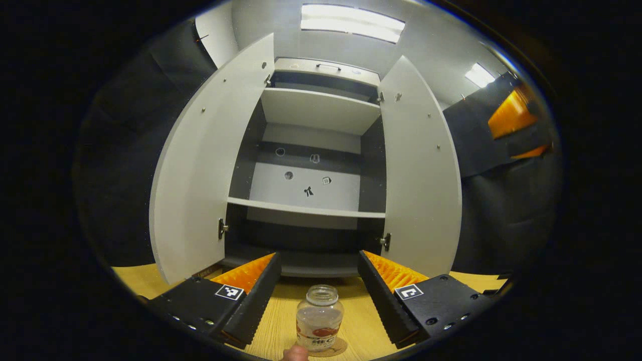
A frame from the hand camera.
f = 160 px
**Question:** How far off is the cabinet at x=310, y=155 from whoever took this picture? Answer in a sentence.
**Answer:** Seen from the camera, the cabinet at x=310, y=155 lies at a depth of 705 millimetres.

**Question:** depth check: point x=265, y=218 beyond point x=231, y=88?
**Answer:** Yes.

**Question:** Say the depth of point x=215, y=282. Answer in a sentence.
**Answer:** From the viewpoint of this photo, point x=215, y=282 is 67 millimetres away.

**Question:** What's the depth to point x=296, y=138? Answer in a sentence.
**Answer:** The distance between the camera and point x=296, y=138 comes out to 706 millimetres.

**Question:** Of point x=199, y=188 and point x=186, y=165, which is a longer way from the camera? Answer in a sentence.
**Answer:** Of point x=199, y=188 and point x=186, y=165, the one farther from the camera is point x=199, y=188.

**Question:** Kindly provide the distance between the cabinet at x=310, y=155 and point x=265, y=218. Answer in a sentence.
**Answer:** Measured in 3D, the distance from the cabinet at x=310, y=155 to point x=265, y=218 is 363 millimetres.

**Question:** How far away from the viewer does point x=365, y=79 sit? Tell me briefly.
**Answer:** Along the camera's viewing axis, point x=365, y=79 is 535 millimetres out.

**Question:** Could you work out the distance between point x=296, y=138 and point x=186, y=165? Tell me briefly.
**Answer:** From point x=296, y=138 to point x=186, y=165 it is 570 millimetres.

